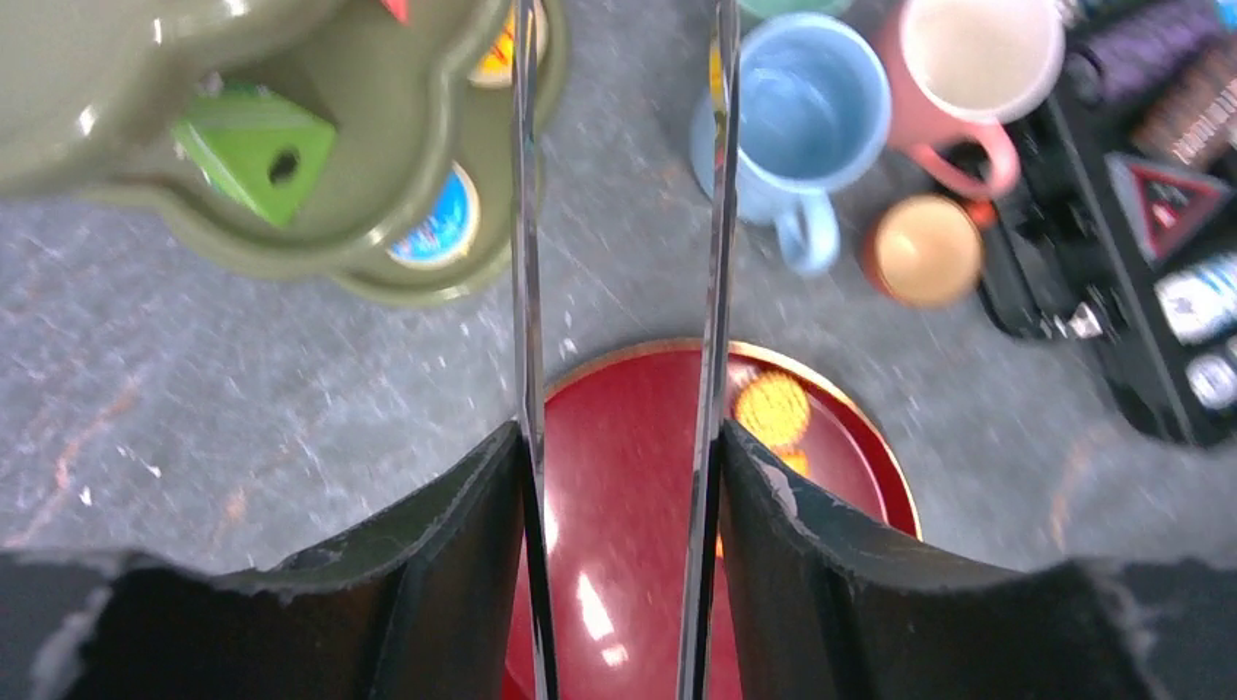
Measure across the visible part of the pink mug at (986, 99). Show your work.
Real span: about 7.3 cm
Edge pixels: (893, 99), (1043, 99)
Apparent span = 1043 - 893 = 150 px
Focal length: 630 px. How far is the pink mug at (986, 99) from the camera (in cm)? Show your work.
Distance = focal length * real span / apparent span = 630 * 7.3 / 150 = 30.7 cm
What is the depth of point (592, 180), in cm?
41.2
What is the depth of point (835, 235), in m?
0.34
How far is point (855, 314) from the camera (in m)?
0.42
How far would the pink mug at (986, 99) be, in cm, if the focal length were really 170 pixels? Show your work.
Distance = focal length * real span / apparent span = 170 * 7.3 / 150 = 8.3 cm
